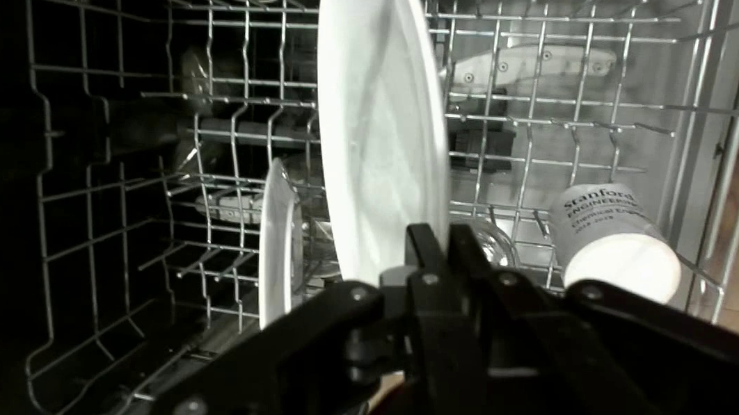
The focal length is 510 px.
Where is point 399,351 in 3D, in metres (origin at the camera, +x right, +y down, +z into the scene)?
(0.007, 0.035, 0.125)

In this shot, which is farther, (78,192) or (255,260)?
(255,260)

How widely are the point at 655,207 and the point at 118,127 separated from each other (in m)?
0.51

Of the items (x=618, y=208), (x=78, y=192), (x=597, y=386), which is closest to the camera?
(x=597, y=386)

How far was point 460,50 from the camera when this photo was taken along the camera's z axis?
51.9 centimetres

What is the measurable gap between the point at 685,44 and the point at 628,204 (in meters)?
0.15

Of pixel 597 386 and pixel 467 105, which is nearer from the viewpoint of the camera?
pixel 597 386

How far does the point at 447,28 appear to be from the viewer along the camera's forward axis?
51.6 cm

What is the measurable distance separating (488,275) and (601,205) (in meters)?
0.34

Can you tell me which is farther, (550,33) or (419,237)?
(550,33)

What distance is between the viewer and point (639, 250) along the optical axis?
38.2 centimetres

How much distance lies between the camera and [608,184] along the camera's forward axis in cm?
46.6

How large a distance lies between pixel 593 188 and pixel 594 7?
16.1 cm

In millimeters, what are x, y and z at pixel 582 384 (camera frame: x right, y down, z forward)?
(35, 29, 84)

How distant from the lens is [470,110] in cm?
52.5

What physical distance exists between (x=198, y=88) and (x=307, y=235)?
0.658 feet

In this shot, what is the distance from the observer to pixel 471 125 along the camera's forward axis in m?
0.52

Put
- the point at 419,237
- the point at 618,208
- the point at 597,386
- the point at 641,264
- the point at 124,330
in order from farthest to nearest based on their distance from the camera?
the point at 124,330, the point at 618,208, the point at 641,264, the point at 419,237, the point at 597,386

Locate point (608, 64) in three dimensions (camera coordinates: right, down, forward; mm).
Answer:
(219, -131, 479)

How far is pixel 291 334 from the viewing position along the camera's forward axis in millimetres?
104

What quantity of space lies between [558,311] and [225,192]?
0.52m

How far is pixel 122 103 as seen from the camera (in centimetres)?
49.5

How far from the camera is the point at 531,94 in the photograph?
49.7cm
